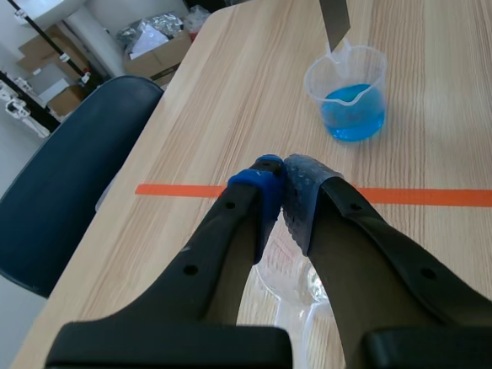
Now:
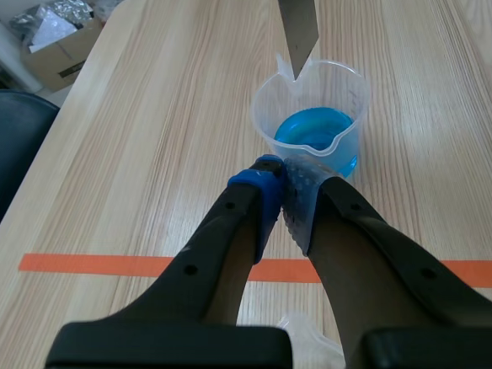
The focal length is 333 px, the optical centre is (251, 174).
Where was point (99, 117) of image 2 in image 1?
[194, 96]
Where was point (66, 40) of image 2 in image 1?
[158, 48]
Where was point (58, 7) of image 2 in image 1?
[155, 21]
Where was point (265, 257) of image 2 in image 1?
hidden
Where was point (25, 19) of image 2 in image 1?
[129, 32]
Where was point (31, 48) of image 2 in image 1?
[131, 55]
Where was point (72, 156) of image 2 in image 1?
[173, 122]
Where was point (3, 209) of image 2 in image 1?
[121, 160]
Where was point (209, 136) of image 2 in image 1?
[274, 108]
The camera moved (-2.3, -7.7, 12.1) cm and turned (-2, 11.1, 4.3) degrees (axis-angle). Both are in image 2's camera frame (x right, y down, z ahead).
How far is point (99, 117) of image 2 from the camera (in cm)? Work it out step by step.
Same point in image 1: (194, 96)
Lens distortion: small
Without the rotation = (194, 96) rotated by (2, -11.1, -4.3) degrees = (117, 86)
Disparity in y = 86 - 117 = -31 px
Pixels from centre = 86 - 174 = -88 px
Depth = (focal length * move down - pixels from centre * move ahead) / disparity = (333 * (-7.7) - (-88) * 12.1) / (-31) = (-2564.1 - (-1064.8)) / (-31) = -1499.3 / (-31) = 48.4 cm
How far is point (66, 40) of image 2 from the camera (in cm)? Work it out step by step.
Same point in image 1: (158, 48)
Lens distortion: small
Without the rotation = (158, 48) rotated by (2, -11.1, -4.3) degrees = (71, 34)
Disparity in y = 34 - 40 = -6 px, too small to triangulate
Depth ~ 185.6 cm
